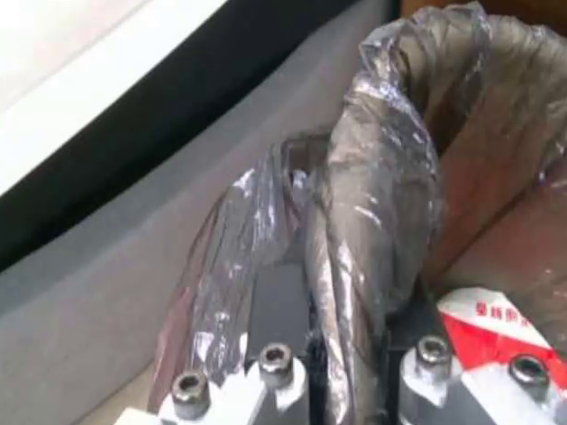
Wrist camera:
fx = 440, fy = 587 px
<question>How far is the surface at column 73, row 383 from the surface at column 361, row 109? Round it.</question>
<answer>Roughly 0.47 meters</answer>
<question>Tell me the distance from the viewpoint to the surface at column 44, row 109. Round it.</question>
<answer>Roughly 0.35 meters</answer>
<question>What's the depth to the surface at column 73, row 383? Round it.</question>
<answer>Roughly 0.49 meters</answer>
